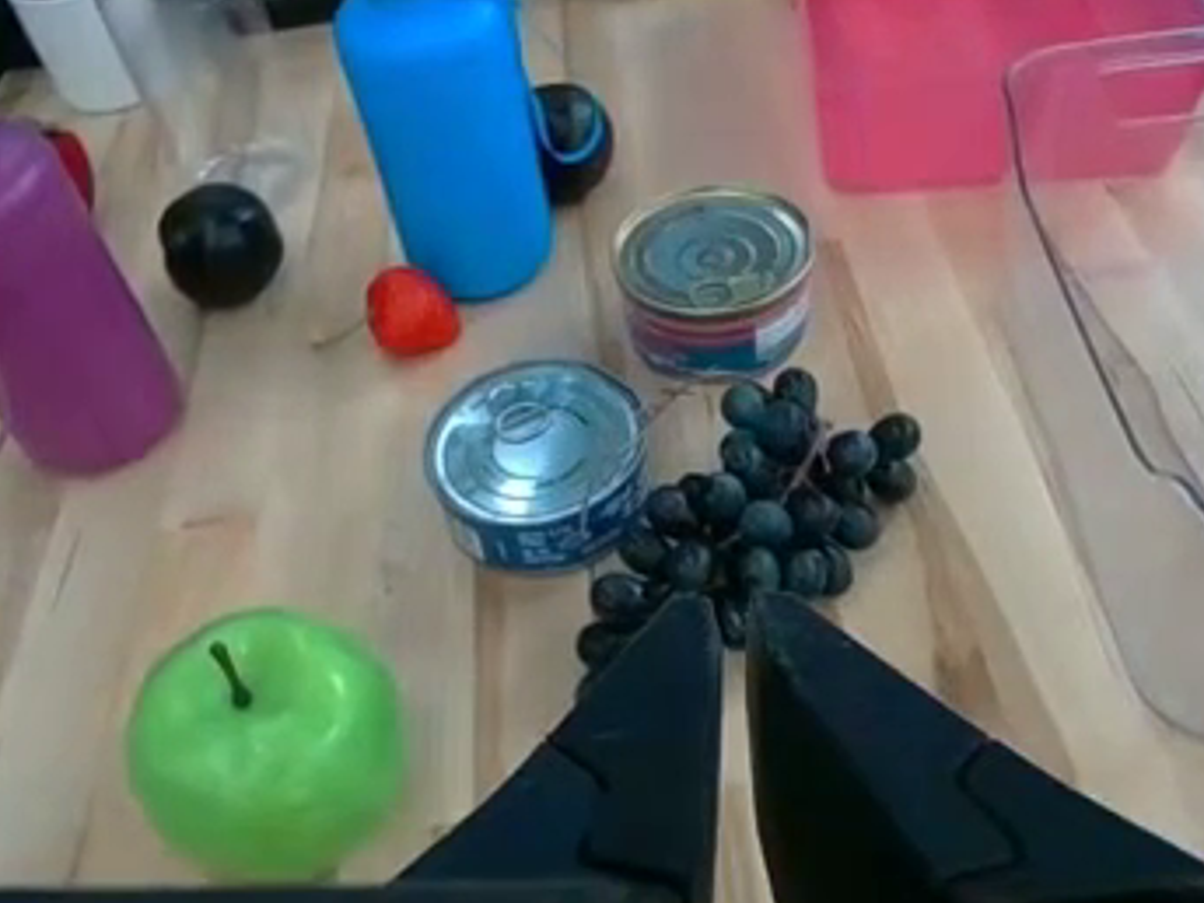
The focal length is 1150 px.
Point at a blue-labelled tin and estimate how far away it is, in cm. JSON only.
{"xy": [533, 449], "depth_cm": 42.9}
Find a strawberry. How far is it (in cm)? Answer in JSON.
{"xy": [411, 309], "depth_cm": 50.1}
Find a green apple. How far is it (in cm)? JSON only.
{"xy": [264, 733], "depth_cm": 32.1}
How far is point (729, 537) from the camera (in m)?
0.392
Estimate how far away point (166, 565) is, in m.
0.452
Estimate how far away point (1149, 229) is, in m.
0.524
